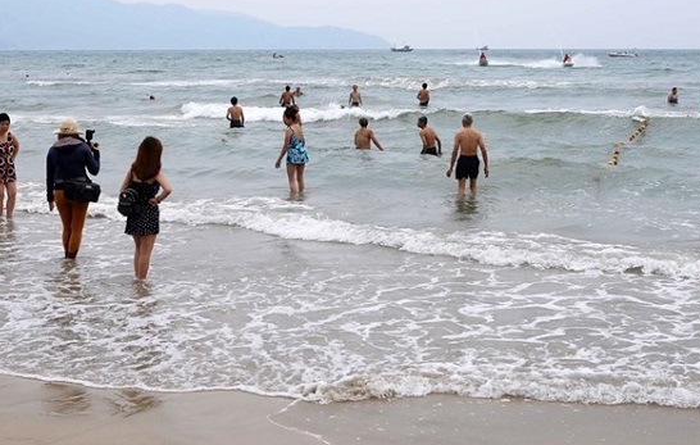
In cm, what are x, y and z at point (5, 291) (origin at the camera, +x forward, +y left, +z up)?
(750, 311, -63)

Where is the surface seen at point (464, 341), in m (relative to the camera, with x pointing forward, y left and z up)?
(6.11, -0.86, -0.89)

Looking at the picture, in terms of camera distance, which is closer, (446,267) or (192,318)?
(192,318)

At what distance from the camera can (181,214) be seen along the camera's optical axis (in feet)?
37.3

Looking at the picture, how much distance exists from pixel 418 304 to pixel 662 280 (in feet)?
8.38

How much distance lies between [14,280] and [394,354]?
4.08 metres

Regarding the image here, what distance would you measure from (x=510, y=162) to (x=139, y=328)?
10571 mm

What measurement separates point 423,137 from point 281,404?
12.2m

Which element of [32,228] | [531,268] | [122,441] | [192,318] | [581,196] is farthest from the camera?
[581,196]

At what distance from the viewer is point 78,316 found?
6.75 m

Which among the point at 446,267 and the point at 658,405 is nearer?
the point at 658,405

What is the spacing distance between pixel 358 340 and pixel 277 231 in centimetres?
438

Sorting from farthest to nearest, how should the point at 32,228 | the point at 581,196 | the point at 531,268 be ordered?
the point at 581,196 → the point at 32,228 → the point at 531,268

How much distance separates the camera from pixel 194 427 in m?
4.58

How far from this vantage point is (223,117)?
97.9ft

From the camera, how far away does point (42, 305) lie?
7.02 meters

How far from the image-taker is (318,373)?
5.48 m

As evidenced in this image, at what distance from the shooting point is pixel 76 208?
27.6 ft

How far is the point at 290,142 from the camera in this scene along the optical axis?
12.8 metres

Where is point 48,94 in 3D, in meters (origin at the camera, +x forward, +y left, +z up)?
(40.99, 14.93, 6.34)

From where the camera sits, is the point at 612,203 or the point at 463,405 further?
the point at 612,203

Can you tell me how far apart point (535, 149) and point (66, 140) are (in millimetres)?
12726

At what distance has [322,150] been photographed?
58.8ft
